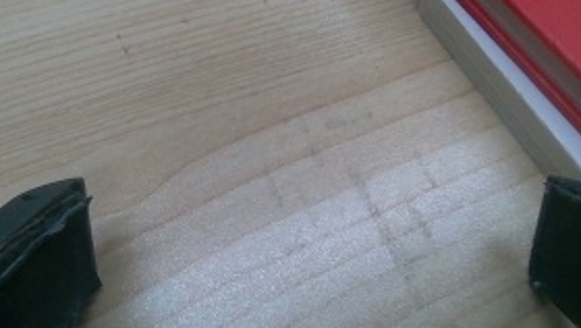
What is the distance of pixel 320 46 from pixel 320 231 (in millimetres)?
53

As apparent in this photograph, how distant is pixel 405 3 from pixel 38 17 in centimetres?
10.7

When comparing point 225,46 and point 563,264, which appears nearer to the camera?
point 563,264

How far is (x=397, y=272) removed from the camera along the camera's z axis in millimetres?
98

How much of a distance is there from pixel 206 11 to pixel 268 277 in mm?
78

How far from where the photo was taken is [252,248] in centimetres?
9.9

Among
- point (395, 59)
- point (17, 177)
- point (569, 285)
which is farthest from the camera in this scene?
point (395, 59)

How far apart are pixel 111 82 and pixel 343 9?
6.8cm

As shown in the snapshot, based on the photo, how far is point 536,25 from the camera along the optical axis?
0.335 ft

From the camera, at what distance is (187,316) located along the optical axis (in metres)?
0.092

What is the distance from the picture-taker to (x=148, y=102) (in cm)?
11.4

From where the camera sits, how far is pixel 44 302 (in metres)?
0.068

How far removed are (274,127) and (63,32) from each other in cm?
6.8

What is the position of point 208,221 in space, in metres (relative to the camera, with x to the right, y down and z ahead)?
(-0.019, 0.013, 0.101)

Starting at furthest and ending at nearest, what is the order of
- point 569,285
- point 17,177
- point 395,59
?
point 395,59 > point 17,177 > point 569,285

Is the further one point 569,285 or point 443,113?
point 443,113

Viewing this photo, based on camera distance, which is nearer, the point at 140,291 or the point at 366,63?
the point at 140,291

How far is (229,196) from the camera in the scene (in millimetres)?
104

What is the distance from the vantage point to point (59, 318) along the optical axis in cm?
7.2

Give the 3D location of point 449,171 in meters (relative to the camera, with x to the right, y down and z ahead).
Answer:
(0.038, 0.002, 0.109)

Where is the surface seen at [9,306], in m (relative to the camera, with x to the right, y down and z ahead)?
(-0.039, 0.020, 0.060)

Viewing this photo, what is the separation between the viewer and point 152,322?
9.1cm

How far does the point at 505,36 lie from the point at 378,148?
0.131ft
